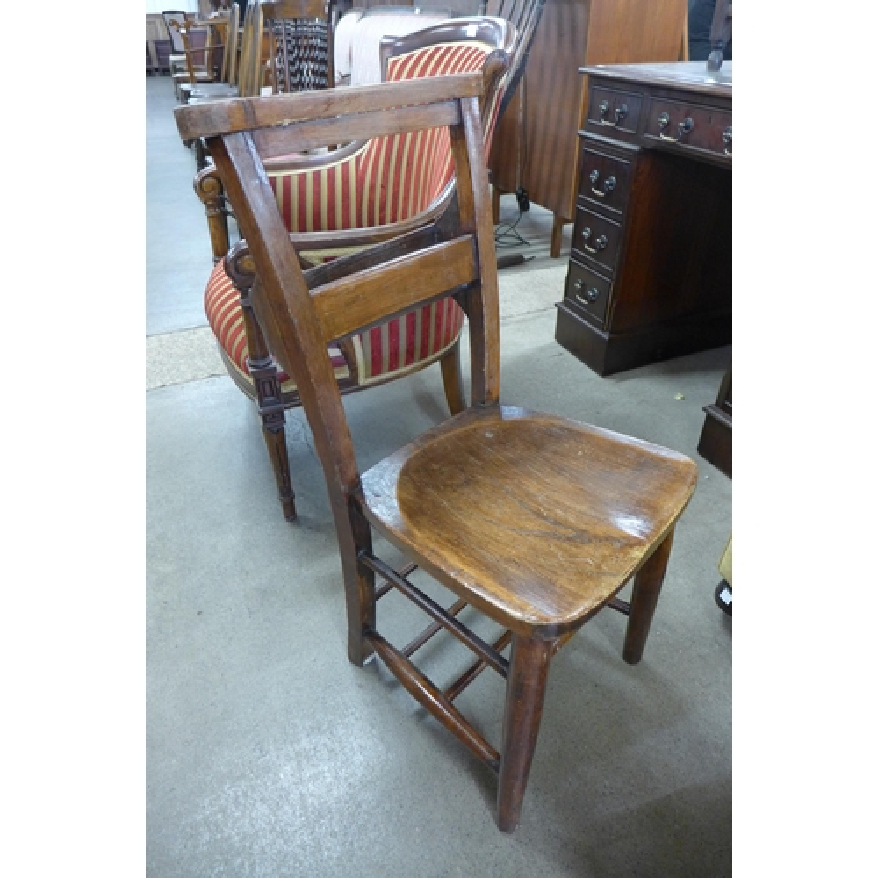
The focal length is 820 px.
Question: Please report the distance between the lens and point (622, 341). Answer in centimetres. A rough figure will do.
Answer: 199 cm.

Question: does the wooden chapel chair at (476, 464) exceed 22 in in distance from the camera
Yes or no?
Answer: Yes.

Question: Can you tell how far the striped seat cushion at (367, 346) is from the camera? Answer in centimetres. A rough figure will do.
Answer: 144 cm.

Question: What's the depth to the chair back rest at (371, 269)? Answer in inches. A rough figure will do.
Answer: 41 in.

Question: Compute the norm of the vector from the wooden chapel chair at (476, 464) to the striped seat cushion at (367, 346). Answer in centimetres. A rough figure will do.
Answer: 42 cm.

